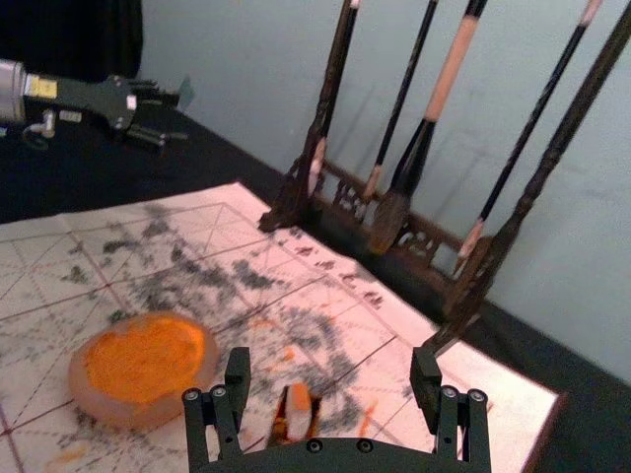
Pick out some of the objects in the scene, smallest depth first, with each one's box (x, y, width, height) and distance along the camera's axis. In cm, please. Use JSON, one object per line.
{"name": "small orange black object", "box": [267, 383, 54, 64], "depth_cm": 21.3}
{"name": "orange paint bowl", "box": [69, 311, 150, 118], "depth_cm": 26.3}
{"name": "calligraphy brush", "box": [369, 0, 117, 254], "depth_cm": 37.6}
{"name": "dark wooden brush stand", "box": [259, 157, 237, 196], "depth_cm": 39.2}
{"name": "calligraphy brush", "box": [308, 0, 53, 195], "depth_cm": 45.6}

